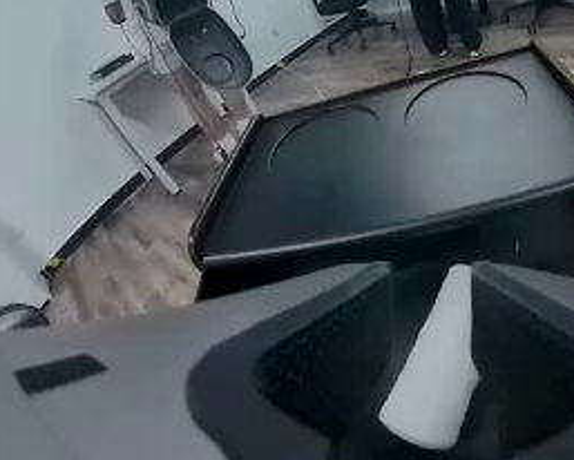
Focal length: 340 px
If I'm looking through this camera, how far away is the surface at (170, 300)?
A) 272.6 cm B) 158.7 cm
B) 158.7 cm
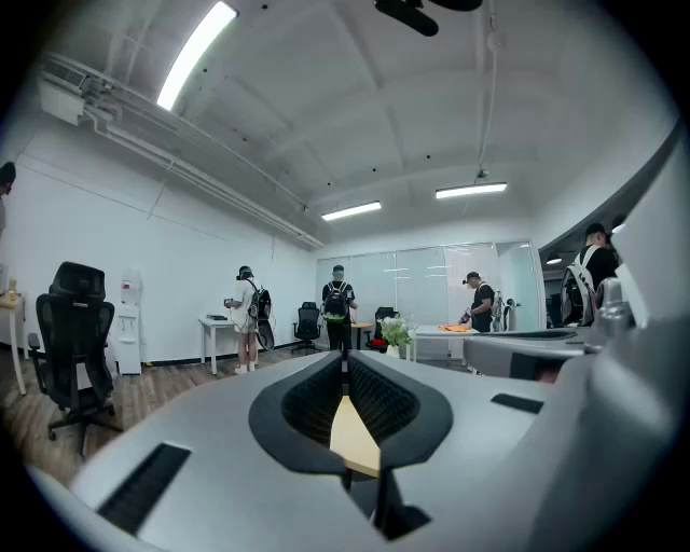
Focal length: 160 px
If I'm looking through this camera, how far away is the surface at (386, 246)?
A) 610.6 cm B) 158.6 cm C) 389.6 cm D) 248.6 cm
C) 389.6 cm
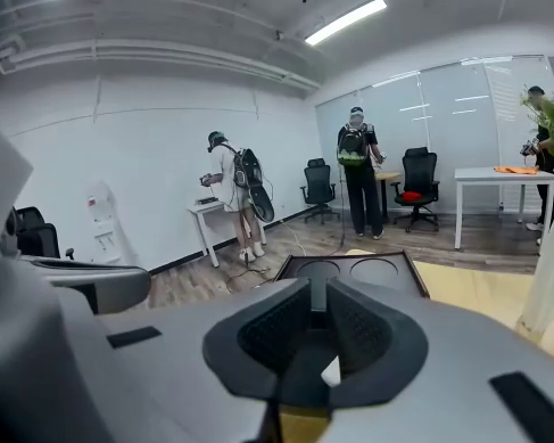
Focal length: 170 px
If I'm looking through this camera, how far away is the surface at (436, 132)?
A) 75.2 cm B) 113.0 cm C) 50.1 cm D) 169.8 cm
D) 169.8 cm
